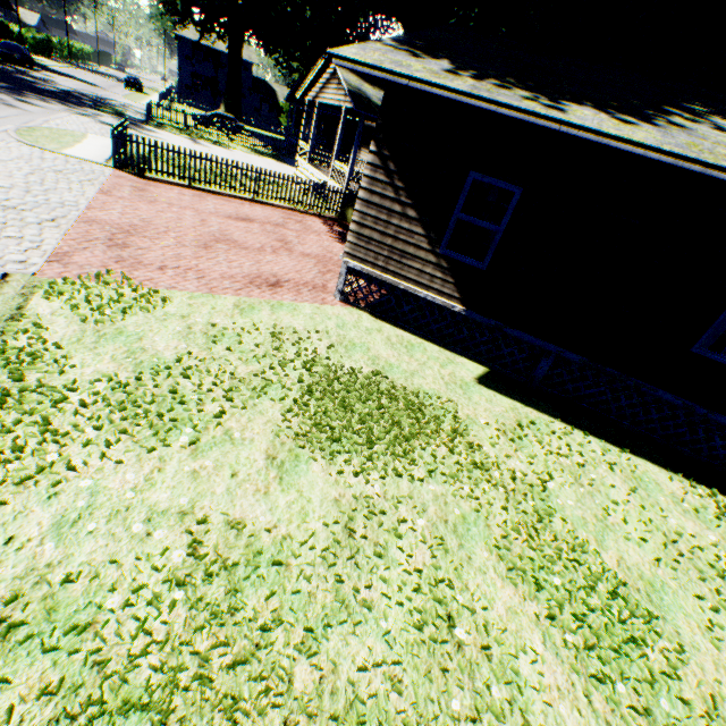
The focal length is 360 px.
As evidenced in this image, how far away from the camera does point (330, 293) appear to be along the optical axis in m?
9.34

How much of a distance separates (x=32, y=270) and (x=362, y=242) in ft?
20.3

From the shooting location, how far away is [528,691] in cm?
314

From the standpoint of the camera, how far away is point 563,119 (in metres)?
5.08

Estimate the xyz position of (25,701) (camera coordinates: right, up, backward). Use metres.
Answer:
(-2.13, -2.14, -2.29)

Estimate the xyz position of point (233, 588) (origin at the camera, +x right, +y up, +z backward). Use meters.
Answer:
(-1.13, -1.96, -3.16)

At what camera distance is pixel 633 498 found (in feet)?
19.0

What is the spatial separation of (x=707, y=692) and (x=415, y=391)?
4.70m

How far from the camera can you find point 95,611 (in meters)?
2.76

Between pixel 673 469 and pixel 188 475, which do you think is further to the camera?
pixel 673 469

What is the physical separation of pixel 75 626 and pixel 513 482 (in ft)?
16.6

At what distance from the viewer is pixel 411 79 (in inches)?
221

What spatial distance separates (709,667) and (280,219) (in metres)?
15.2

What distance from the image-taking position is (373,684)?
288 centimetres

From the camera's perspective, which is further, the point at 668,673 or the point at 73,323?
the point at 73,323

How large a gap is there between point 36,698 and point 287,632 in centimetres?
159

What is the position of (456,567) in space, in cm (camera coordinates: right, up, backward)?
(100, -219, -388)

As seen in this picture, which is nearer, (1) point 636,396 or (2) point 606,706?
(2) point 606,706

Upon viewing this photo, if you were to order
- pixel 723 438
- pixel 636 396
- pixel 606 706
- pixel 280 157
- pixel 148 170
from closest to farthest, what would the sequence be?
pixel 606 706 < pixel 636 396 < pixel 723 438 < pixel 148 170 < pixel 280 157

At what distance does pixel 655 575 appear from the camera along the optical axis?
15.1 feet

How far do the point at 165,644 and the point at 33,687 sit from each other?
2.46 ft

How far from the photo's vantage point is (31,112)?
17.6m

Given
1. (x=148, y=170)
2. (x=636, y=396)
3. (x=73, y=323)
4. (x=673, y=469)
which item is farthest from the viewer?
(x=148, y=170)
